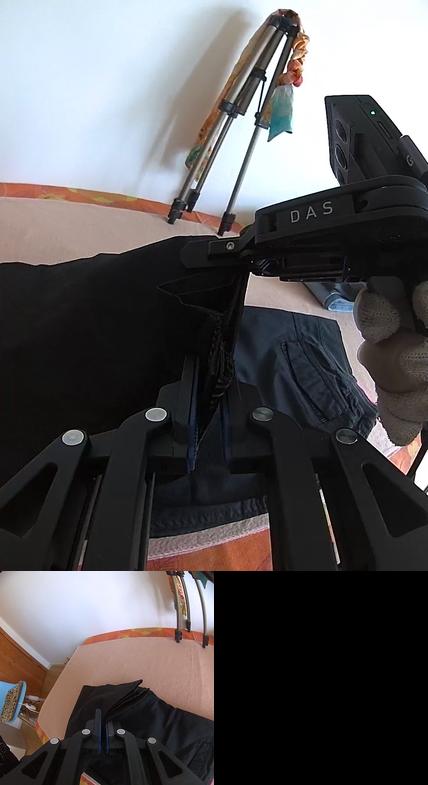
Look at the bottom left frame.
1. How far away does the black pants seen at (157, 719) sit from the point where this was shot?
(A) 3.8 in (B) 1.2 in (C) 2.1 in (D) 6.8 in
(D) 6.8 in
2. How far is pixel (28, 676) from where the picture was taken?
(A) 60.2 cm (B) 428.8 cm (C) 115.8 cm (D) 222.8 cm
(C) 115.8 cm
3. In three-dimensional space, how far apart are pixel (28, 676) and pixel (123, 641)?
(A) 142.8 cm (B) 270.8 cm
(A) 142.8 cm
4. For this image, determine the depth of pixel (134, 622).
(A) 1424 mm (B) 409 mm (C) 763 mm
(B) 409 mm
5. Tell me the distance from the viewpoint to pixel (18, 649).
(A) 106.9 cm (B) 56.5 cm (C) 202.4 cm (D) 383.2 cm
(A) 106.9 cm
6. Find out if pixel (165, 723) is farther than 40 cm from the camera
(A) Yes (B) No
(B) No
